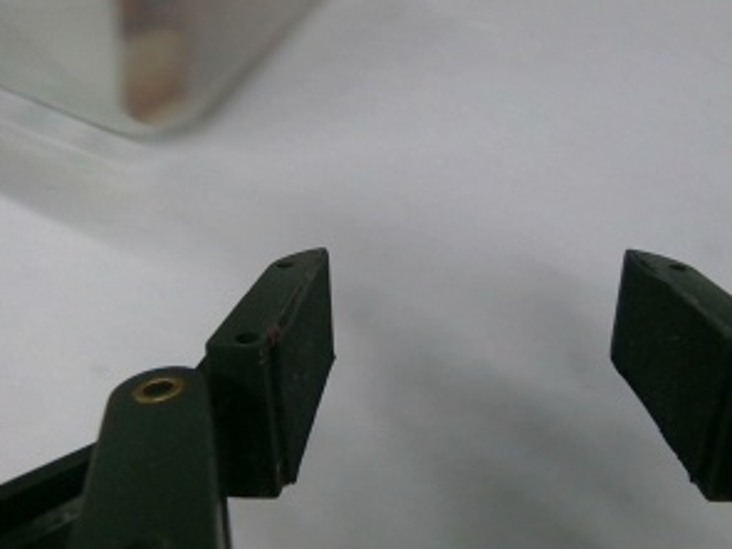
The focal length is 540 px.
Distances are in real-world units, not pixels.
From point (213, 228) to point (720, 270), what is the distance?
13.6 centimetres

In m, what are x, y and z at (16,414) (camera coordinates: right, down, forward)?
(-0.079, 0.032, 0.132)

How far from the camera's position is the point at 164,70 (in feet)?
0.496

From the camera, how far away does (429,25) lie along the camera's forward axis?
189mm

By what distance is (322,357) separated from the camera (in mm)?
91

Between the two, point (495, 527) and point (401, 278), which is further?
point (401, 278)

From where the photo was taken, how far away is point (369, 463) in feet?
0.385

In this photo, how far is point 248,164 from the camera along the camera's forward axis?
0.163 meters

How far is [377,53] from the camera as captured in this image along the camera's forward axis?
0.184 meters

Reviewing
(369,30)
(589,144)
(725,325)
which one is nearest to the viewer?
(725,325)

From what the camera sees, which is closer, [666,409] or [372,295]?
[666,409]

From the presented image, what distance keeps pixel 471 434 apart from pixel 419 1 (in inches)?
6.24

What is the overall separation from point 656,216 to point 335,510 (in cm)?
11.2

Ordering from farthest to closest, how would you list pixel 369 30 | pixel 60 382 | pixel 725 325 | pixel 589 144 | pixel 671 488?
pixel 369 30, pixel 589 144, pixel 60 382, pixel 671 488, pixel 725 325

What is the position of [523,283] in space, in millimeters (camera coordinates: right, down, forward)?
(41, 2, 135)

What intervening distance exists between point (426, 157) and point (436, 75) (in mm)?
36

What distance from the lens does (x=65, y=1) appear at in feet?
0.420

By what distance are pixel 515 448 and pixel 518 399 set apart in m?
0.011

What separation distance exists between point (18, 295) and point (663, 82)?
20.0 centimetres

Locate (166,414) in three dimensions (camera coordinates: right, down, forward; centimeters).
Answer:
(-2.2, 1.6, 6.3)

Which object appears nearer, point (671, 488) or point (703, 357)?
point (703, 357)

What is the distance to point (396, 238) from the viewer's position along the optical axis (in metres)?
0.146

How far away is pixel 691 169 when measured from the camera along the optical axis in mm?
148
